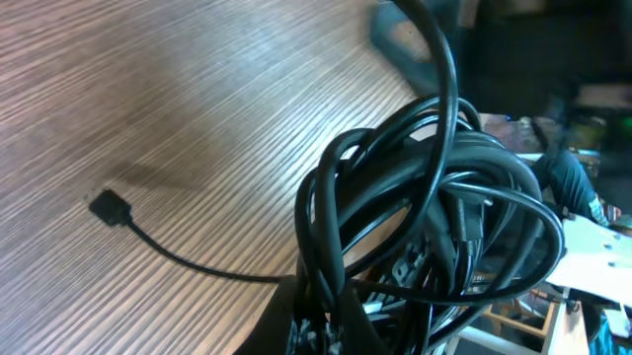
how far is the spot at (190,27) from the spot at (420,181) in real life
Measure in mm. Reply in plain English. The distance from the spot at (420,181) to the spot at (190,27) is 215 millimetres.
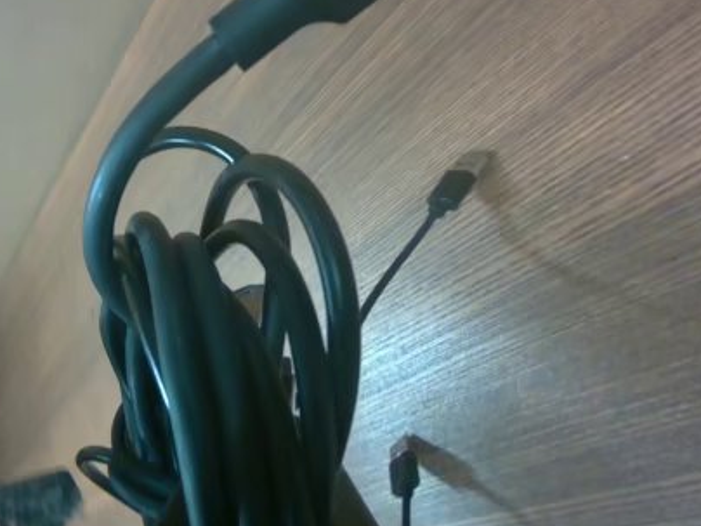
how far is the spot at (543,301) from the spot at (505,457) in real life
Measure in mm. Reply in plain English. The distance from the spot at (505,457) to the spot at (543,301) is 65 millimetres.
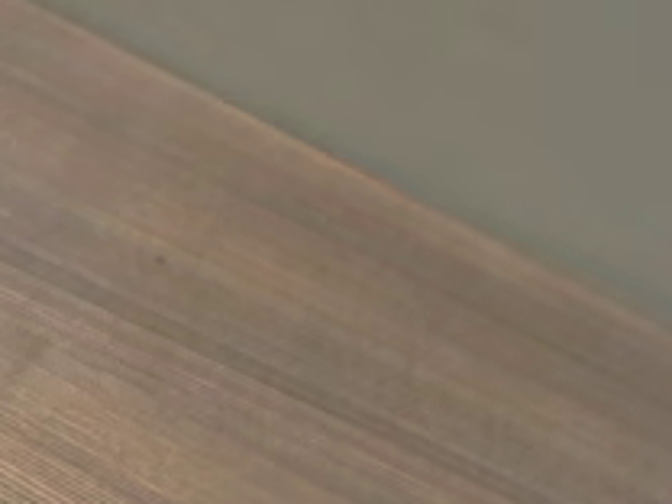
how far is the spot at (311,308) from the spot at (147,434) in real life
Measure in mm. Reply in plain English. The distance from the spot at (147,434) to the spot at (311,308) is 136 millimetres.
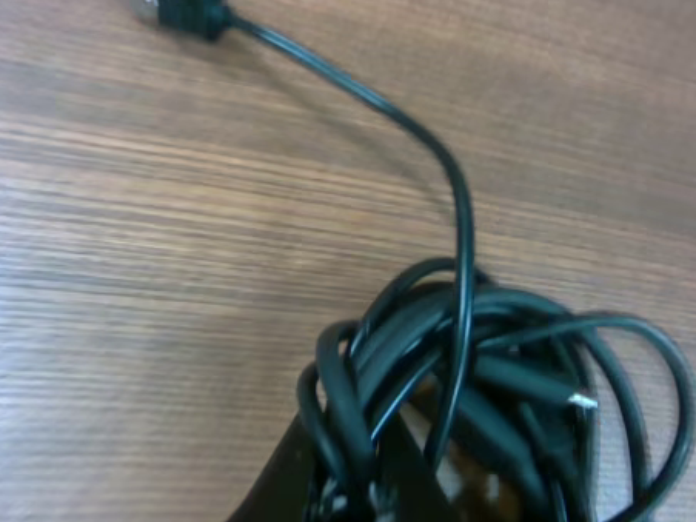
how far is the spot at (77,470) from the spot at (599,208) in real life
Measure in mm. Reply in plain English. The distance from the spot at (599,208) to the spot at (77,470) is 160 millimetres.
